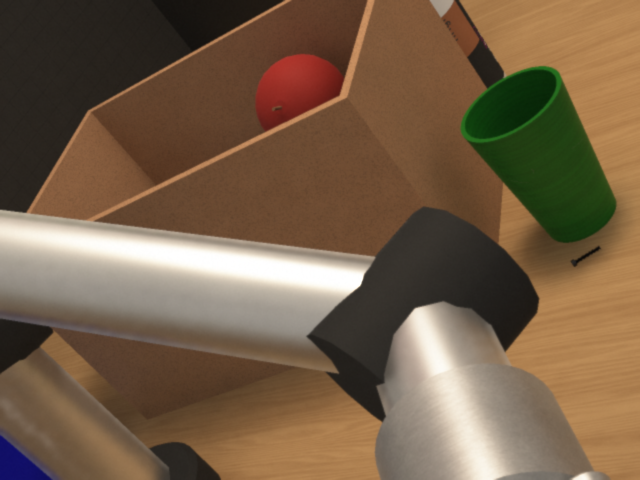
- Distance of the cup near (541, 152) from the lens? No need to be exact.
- From where the picture was taken, the cup near (541, 152) is about 62 centimetres away.
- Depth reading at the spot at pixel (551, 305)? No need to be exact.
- Looking through the camera, the spot at pixel (551, 305) is about 64 centimetres away.
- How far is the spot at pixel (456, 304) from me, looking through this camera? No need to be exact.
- From where the picture was taken, the spot at pixel (456, 304) is about 43 centimetres away.
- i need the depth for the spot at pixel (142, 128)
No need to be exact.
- Measured from the camera, the spot at pixel (142, 128) is 88 centimetres away.
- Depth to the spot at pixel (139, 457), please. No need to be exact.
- The image puts the spot at pixel (139, 457) at a depth of 66 centimetres.
